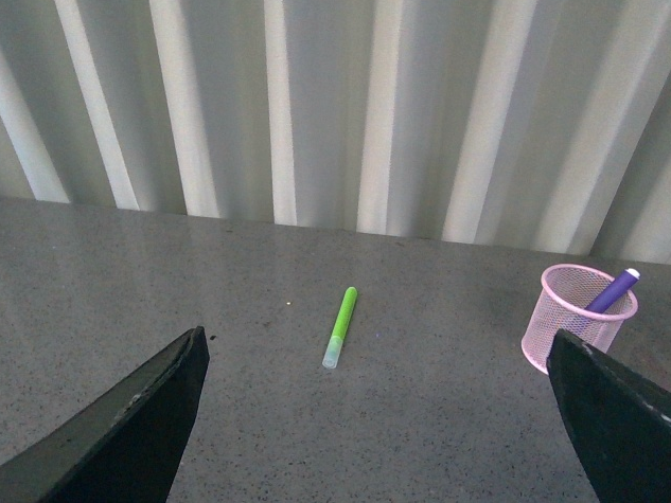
> So how far away from us is the surface at [494, 331] in this picture? Use a full sentence.
The picture puts the surface at [494, 331] at a depth of 51.3 centimetres.
> Which one is closer to the lens, the surface at [240, 192] or the surface at [134, 64], in this image? Use a full sentence.
The surface at [240, 192] and the surface at [134, 64] differ in depth, and the closer of them is the surface at [134, 64].
> Need the farther of the surface at [148, 262] and the surface at [318, 192] from the camera. Use a full sentence.
When the surface at [148, 262] and the surface at [318, 192] are compared by camera distance, the farther is the surface at [318, 192].
> In this picture, how far from the camera is the surface at [581, 65]? Use a full sentence.
The camera sees the surface at [581, 65] at a depth of 56.1 centimetres.
> What distance is the surface at [527, 125] from the camera at? Use a full sentence.
The surface at [527, 125] lies at roughly 60.1 centimetres from the camera.
